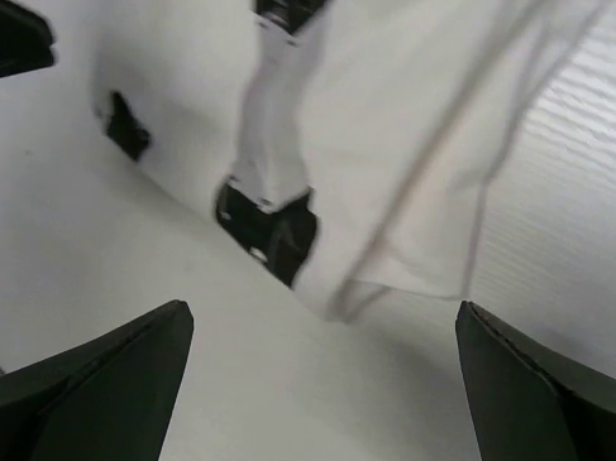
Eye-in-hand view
> Report the depth value at the surface at (x=44, y=265). Give it in cm. Round it.
43 cm
> How far is the surface at (x=239, y=214) to the surface at (x=482, y=209), in cm? Round it.
13 cm
> Guess how far the surface at (x=482, y=209) is from the lens. Give it in cm. Round it.
23 cm
> Estimate depth: the surface at (x=463, y=157). Give it in cm. Round it.
23 cm
> Camera-to-surface at (x=509, y=421) range, in cm? Round it.
10 cm
> Can you see whether the surface at (x=239, y=214) or the surface at (x=86, y=47) is farther from the camera?
The surface at (x=86, y=47)
> What's the camera depth reading for the surface at (x=338, y=332), in cm? Round it.
27 cm
